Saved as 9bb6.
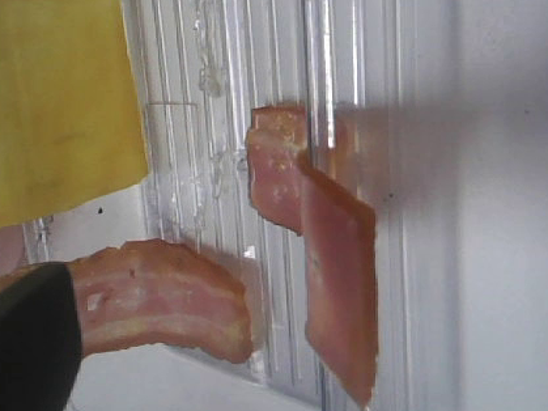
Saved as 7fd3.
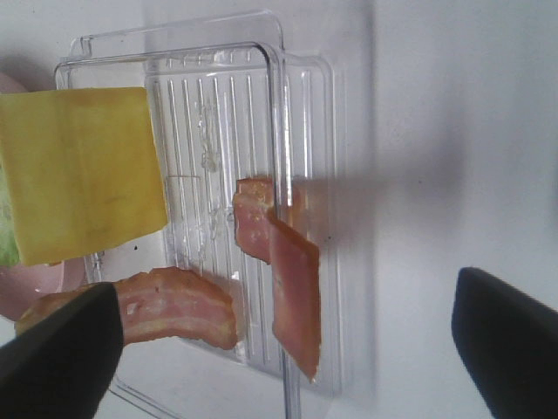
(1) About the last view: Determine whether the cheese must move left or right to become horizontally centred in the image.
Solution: right
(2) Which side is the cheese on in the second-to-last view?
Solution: left
